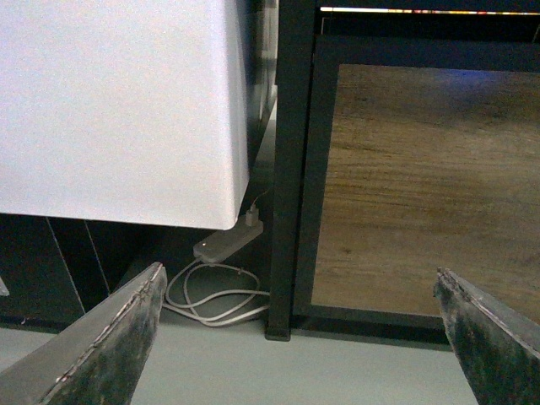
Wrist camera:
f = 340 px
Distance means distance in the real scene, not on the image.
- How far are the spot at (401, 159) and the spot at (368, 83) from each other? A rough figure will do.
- Approximately 11 cm.
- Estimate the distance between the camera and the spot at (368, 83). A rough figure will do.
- The depth is 40 cm.
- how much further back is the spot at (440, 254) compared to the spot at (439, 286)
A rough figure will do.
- The gap is 42 cm.
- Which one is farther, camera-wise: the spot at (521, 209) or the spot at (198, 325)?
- It's the spot at (198, 325).
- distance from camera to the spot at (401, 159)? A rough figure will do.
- It's about 45 cm away.
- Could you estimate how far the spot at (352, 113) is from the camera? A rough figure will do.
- 42 cm.
